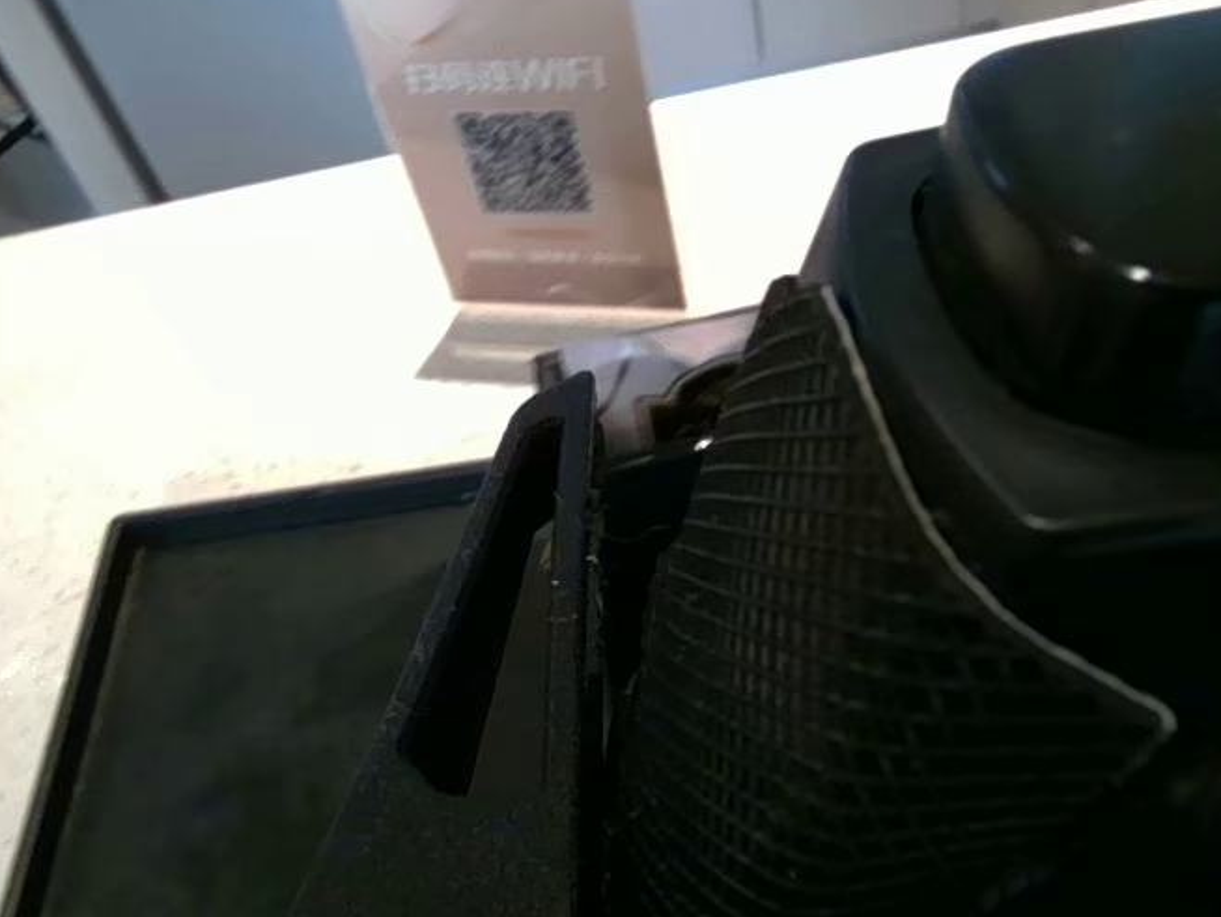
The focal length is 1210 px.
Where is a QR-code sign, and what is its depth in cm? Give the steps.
Location: (523, 157)
Edges: (468, 163), (584, 161)
Size in pixels = sqrt((584 - 468)**2 + (163 - 161)**2) = 116 px
Physical size ~ 4.3 cm
Depth = focal length * physical size / size in pixels = 1210 * 4.3 / 116 = 44.9 cm
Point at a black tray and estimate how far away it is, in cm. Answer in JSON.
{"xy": [266, 592], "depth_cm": 43.1}
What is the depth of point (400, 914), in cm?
7.7
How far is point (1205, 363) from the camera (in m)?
0.052
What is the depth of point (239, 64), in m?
1.837
